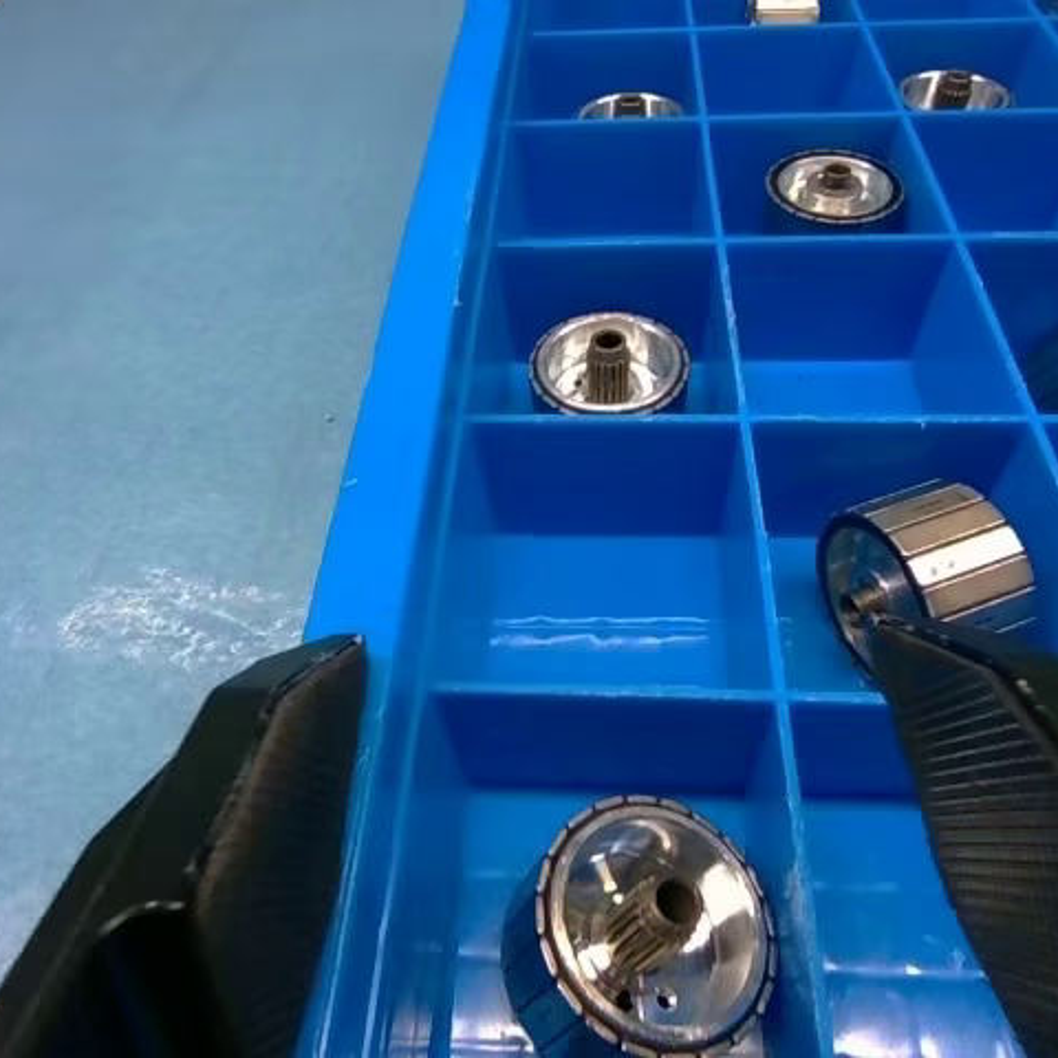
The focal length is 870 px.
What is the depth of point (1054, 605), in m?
0.148
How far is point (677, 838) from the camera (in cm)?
12.6
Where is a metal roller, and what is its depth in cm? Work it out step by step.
Position in the image: (638, 948)
Endpoints: (505, 926), (772, 926)
Apparent size = 772 − 505 = 267 px
Actual size ≈ 3.8 cm
Depth = focal length × actual size / apparent size = 870 × 3.8 / 267 = 12.4 cm
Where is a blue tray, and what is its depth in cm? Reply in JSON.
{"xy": [580, 596], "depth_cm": 18.4}
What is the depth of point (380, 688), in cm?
11.0
